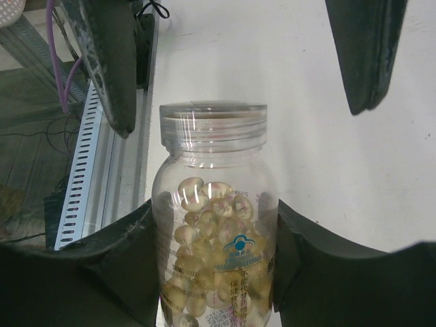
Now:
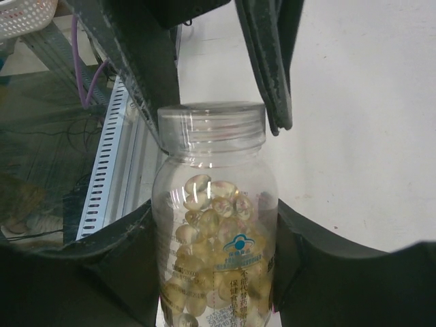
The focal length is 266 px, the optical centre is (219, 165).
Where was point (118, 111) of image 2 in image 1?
[95, 110]
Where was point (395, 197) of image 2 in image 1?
[374, 189]
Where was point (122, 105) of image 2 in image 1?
[99, 103]
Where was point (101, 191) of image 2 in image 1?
[79, 194]
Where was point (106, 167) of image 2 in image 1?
[84, 169]
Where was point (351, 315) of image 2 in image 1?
on the gripper
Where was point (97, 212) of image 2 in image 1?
[76, 216]
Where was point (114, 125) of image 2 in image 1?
[91, 124]
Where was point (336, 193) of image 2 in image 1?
[317, 188]
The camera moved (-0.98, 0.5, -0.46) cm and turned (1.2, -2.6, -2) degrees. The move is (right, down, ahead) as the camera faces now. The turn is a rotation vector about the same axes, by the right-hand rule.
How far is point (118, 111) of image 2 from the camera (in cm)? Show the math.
Same point in image 1: (95, 110)
Lens distortion: small
Corrected for the turn = (95, 110) rotated by (-1.2, 2.6, 2) degrees = (112, 113)
Parallax in x = 112 − 118 = -6 px, too small to triangulate
Depth ≈ 48.1 cm
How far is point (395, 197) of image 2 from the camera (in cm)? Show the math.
Same point in image 1: (374, 189)
Lens distortion: small
Corrected for the turn = (374, 189) rotated by (-1.2, 2.6, 2) degrees = (390, 201)
Parallax in x = 390 − 395 = -5 px, too small to triangulate
Depth ≈ 33.9 cm
